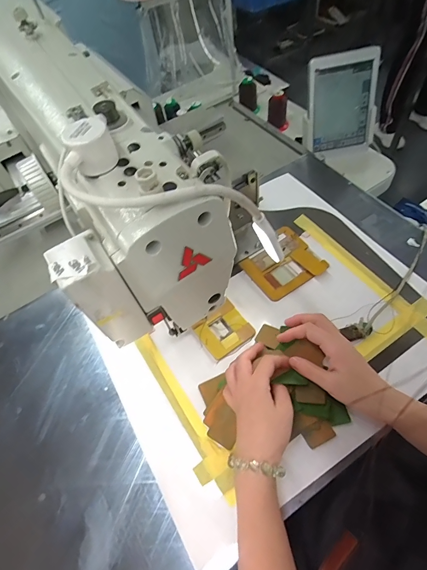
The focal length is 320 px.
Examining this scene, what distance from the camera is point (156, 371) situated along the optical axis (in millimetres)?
461

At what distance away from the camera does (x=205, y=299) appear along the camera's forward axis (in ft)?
1.239

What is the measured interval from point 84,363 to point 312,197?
49.3 cm

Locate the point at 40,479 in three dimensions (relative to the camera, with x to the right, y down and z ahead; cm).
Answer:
(-21.4, 24.0, 40.2)

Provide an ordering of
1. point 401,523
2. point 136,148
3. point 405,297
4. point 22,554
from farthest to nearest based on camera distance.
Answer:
point 405,297 → point 401,523 → point 22,554 → point 136,148

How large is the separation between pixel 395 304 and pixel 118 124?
0.437m

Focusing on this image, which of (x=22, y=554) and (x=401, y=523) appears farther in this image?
(x=401, y=523)

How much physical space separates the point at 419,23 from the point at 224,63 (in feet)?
3.500

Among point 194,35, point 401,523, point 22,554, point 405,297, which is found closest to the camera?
point 22,554

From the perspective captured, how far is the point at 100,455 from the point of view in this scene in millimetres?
412

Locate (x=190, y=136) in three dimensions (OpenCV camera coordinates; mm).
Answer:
(-24, -152, 332)

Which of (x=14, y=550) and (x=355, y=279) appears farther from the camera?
(x=355, y=279)

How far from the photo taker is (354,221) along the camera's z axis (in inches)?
22.22

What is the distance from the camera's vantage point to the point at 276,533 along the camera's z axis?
318 mm

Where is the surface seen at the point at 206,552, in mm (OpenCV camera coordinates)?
(-7, 293, 356)

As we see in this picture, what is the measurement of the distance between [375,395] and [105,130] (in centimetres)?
37.9

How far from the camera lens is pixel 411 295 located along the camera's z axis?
48.5 centimetres

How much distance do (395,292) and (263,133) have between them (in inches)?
18.34

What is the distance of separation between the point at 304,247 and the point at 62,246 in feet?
1.258

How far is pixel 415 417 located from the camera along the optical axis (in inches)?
13.75

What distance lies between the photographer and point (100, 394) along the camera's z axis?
17.72 inches

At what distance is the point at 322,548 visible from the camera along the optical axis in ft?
1.539
